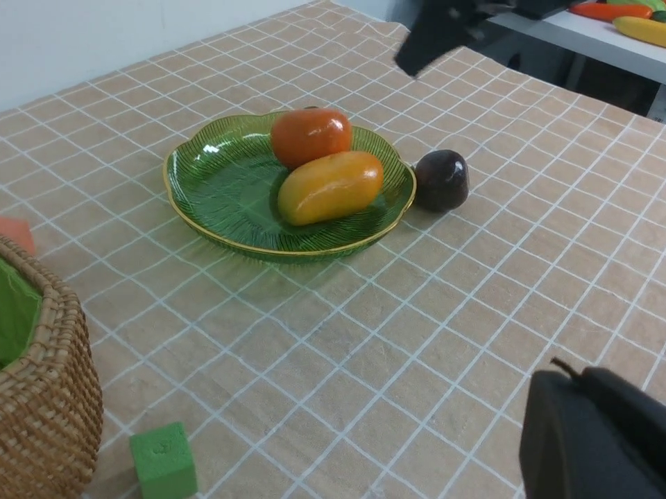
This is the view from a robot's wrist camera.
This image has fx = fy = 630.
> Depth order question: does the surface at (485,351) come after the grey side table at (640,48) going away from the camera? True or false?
false
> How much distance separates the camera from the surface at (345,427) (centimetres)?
about 46.2cm
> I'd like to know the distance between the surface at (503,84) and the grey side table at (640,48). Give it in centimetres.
about 40.2cm
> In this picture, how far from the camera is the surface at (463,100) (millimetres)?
about 906mm
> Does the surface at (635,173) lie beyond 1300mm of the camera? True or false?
false
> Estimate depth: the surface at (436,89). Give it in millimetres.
about 926mm
